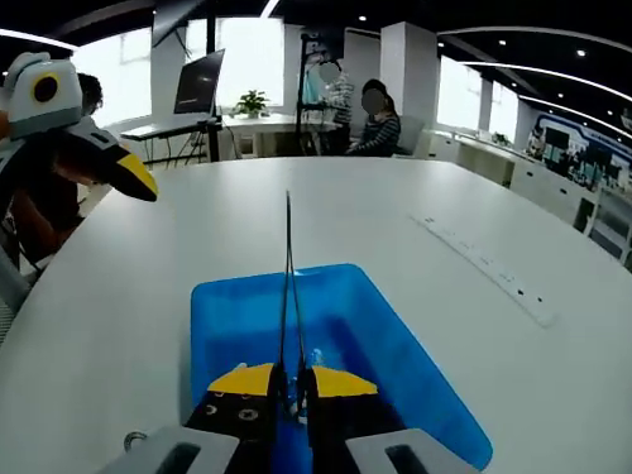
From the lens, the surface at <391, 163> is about 32 in away.
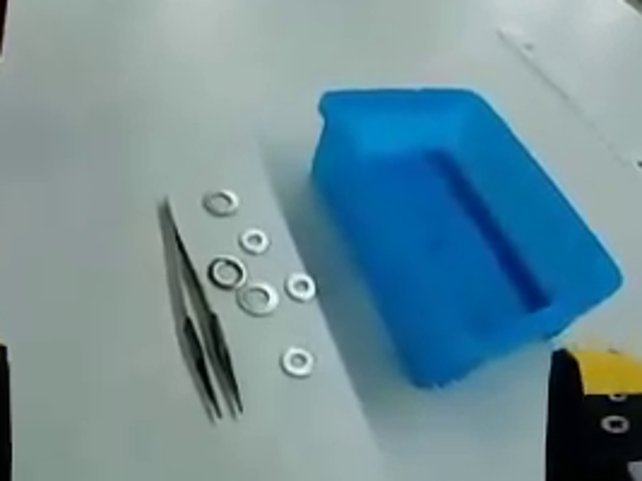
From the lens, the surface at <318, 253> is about 11 in away.
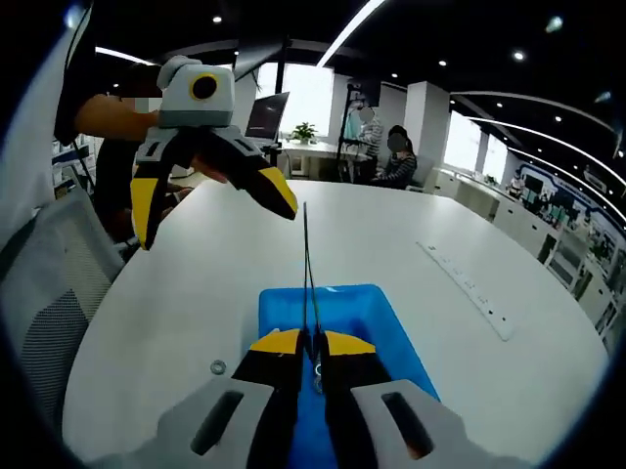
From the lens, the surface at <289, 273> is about 11 in away.
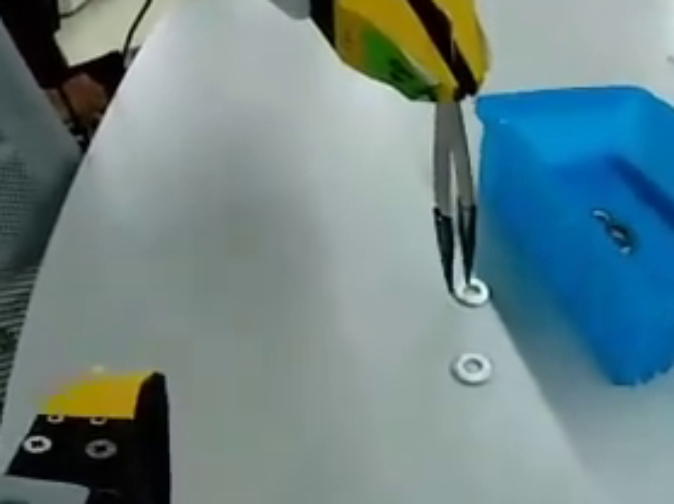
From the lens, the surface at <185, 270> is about 10 in away.
